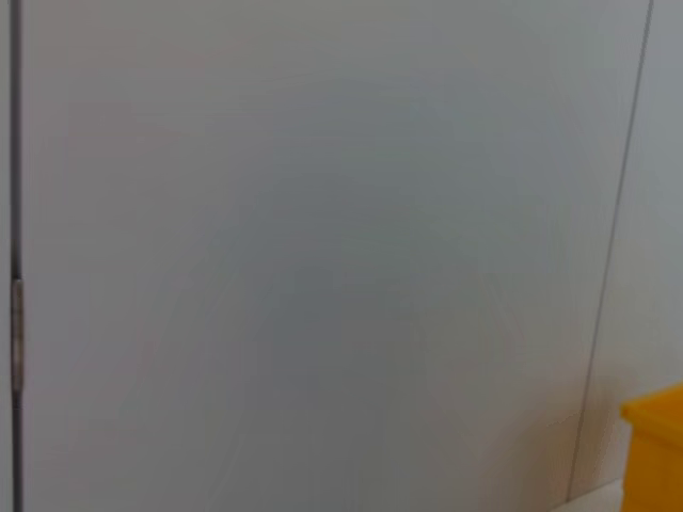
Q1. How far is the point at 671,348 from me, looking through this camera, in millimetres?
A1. 568 millimetres

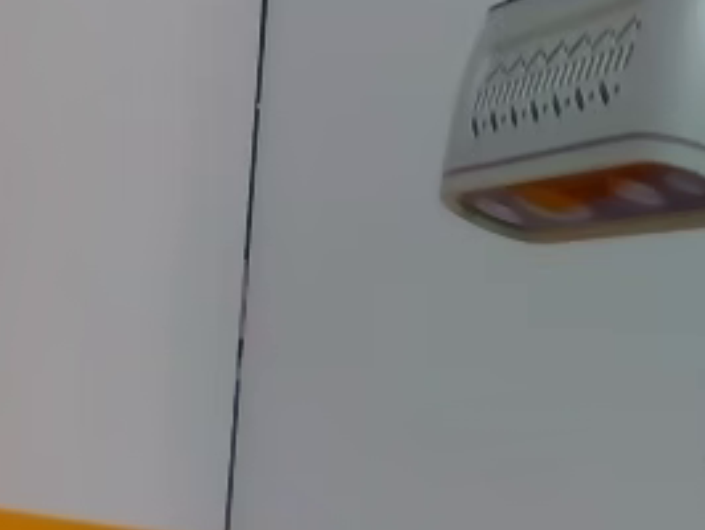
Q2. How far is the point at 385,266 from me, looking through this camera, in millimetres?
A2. 875 millimetres

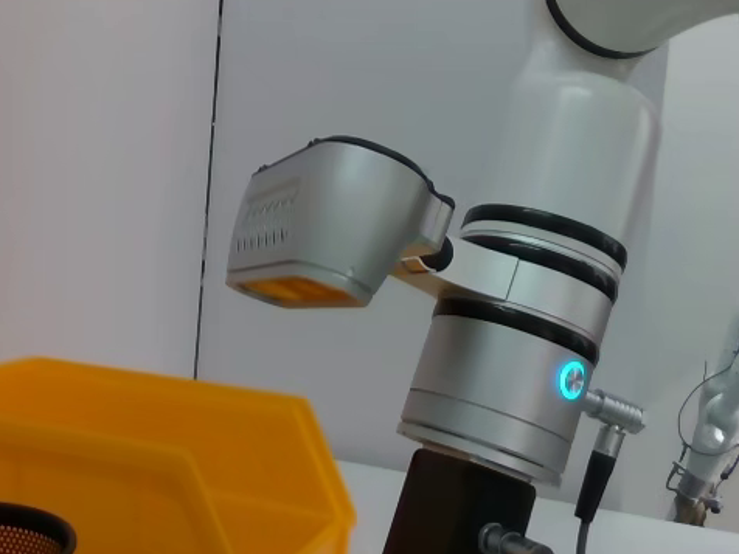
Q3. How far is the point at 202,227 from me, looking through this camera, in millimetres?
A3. 888 millimetres

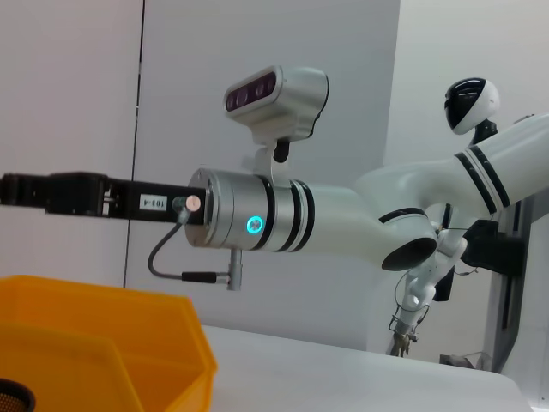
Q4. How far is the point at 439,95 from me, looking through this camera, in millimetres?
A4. 2247 millimetres

